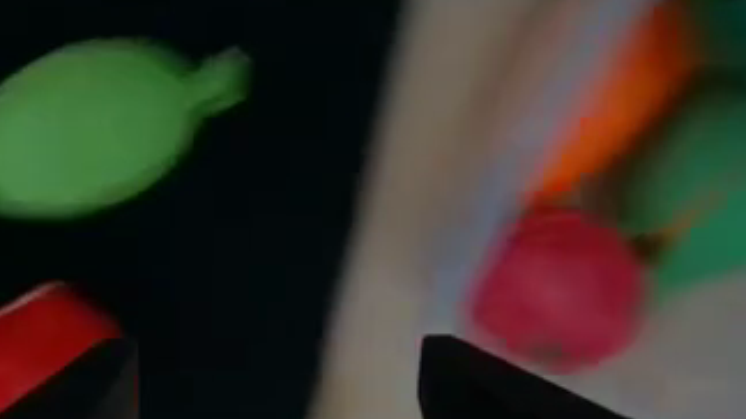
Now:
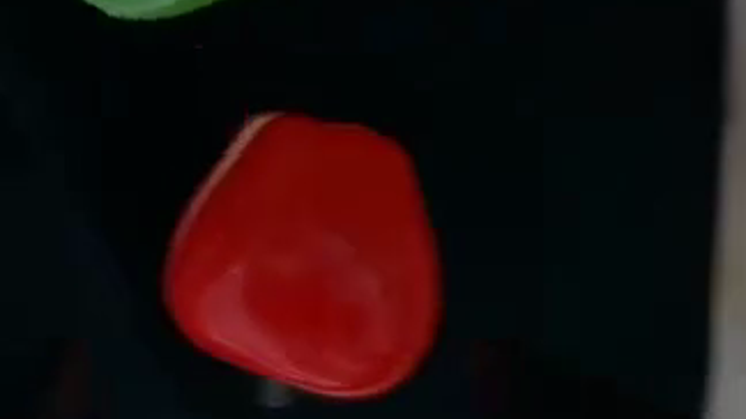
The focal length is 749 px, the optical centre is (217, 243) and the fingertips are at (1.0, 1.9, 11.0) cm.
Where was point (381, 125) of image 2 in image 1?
[116, 308]
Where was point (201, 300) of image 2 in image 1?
out of view
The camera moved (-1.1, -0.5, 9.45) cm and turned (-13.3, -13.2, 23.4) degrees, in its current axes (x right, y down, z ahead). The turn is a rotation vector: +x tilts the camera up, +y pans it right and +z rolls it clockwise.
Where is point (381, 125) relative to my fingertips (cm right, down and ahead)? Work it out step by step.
In image 1: (116, 308)
Lens distortion: small
With the camera's turn undone = (116, 308) rotated by (13.3, 13.2, -23.4) degrees = (284, 137)
Disparity in x = 284 - 381 = -97 px
Pixels from centre = 284 - 217 = 67 px
Depth = (focal length × move right - pixels from centre × move ahead) / disparity = (749 × (-1.1) - 67 × 9.45) / (-97) = (-823.9 - 633.15) / (-97) = -1457.05 / (-97) = 15.0 cm
Right of the camera = (x - centre x) × depth / focal length = (381 - 217) × 15.0 / 749 = 3.3 cm
Down from the camera = (y - centre y) × depth / focal length = (125 - 243) × 15.0 / 749 = -2.4 cm
Offset = (right, down, depth) - fingertips = (3.3, -2.4, 15.0) - (1.0, 1.9, 11.0) = (2.3, -4.3, 4.0) cm
Is that point where the fingertips would close? no
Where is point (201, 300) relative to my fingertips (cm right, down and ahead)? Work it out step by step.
In image 1: out of view, so can't triangulate
Depth by eye ≈ 14.5 cm
Right of the camera = (x - centre x) × depth / focal length = (201 - 217) × 14.5 / 749 = -0.3 cm
Down from the camera = (y - centre y) × depth / focal length = (300 - 243) × 14.5 / 749 = 1.1 cm
Offset = (right, down, depth) - fingertips = (-0.3, 1.1, 14.5) - (1.0, 1.9, 11.0) = (-1.3, -0.8, 3.5) cm
Is that point where the fingertips would close? no
